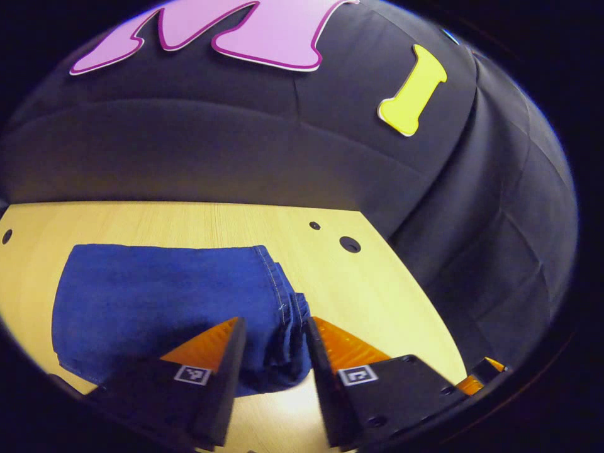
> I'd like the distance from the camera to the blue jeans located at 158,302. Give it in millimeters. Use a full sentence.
From the viewpoint of this photo, the blue jeans located at 158,302 is 145 millimeters away.
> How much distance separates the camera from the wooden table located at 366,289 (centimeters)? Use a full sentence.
The wooden table located at 366,289 appears at a camera distance of 32.5 centimeters.
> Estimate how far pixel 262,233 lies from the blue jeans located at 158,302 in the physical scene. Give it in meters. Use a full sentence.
Measured in 3D, the distance from the blue jeans located at 158,302 to pixel 262,233 is 0.231 meters.
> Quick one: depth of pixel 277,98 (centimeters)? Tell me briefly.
Pixel 277,98 is at a depth of 20.6 centimeters.
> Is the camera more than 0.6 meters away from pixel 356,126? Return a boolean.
False
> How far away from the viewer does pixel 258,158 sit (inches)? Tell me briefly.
Pixel 258,158 is at a depth of 11.6 inches.
